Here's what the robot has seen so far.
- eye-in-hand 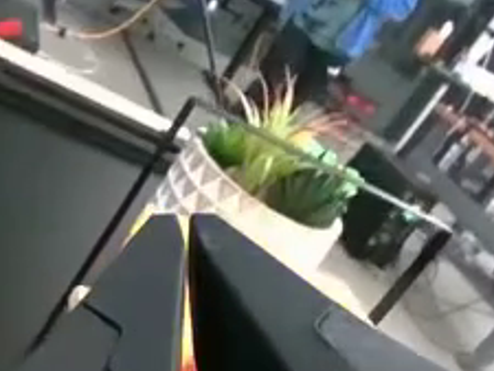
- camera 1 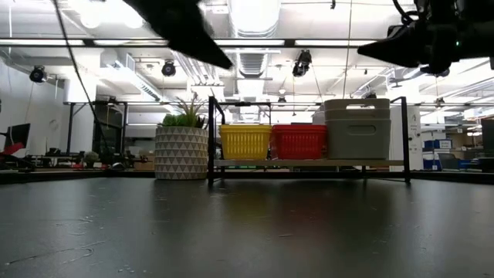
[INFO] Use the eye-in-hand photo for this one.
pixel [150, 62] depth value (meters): 4.0
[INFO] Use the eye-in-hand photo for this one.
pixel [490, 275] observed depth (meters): 3.7
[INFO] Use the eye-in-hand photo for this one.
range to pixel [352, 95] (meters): 4.9
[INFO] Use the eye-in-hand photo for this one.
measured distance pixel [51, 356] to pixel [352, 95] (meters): 4.9
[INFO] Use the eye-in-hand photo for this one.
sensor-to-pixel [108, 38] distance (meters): 3.9
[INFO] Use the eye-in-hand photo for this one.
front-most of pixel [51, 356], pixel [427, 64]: pixel [51, 356]
